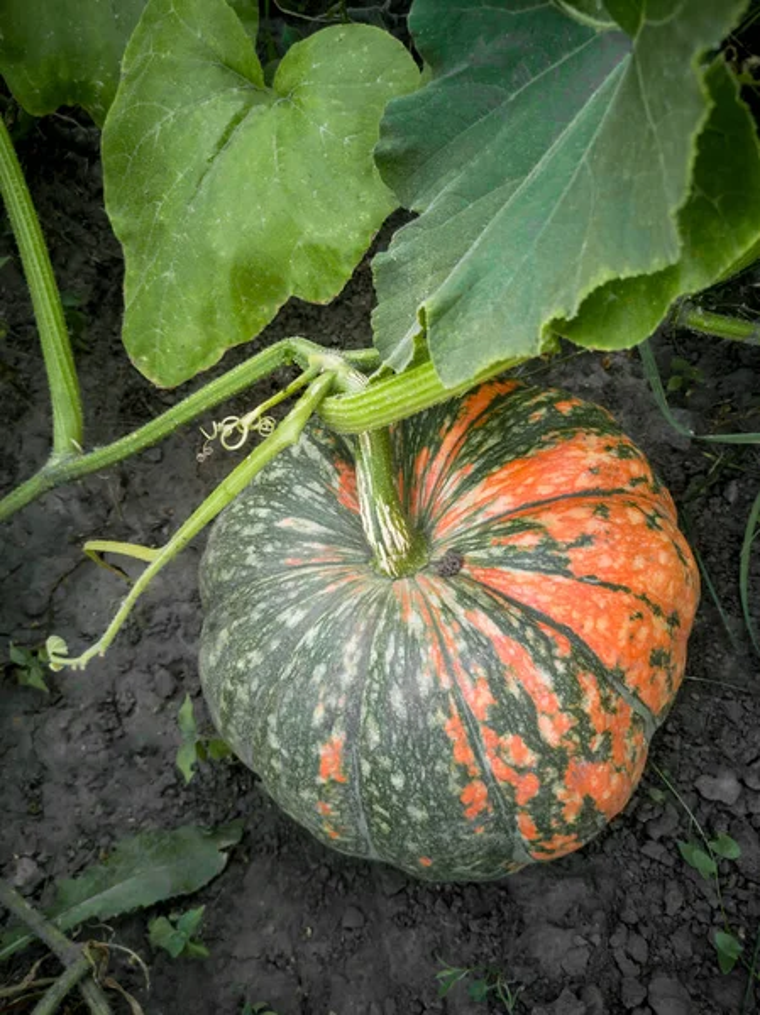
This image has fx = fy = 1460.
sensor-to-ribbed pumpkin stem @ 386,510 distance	73.6 cm
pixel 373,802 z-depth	72.4 cm
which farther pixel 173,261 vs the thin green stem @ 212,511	pixel 173,261
